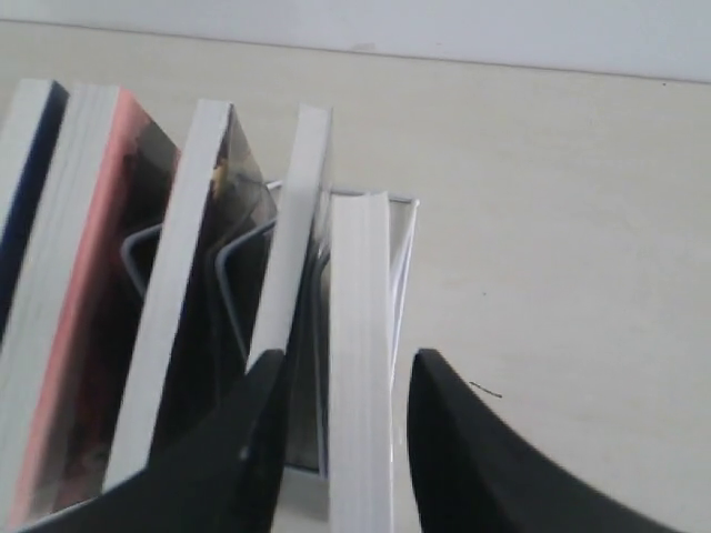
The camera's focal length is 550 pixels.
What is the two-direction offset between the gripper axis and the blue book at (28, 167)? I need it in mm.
The gripper should go 111 millimetres left and 30 millimetres up.
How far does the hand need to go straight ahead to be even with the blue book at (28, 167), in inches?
3 inches along the approach axis.
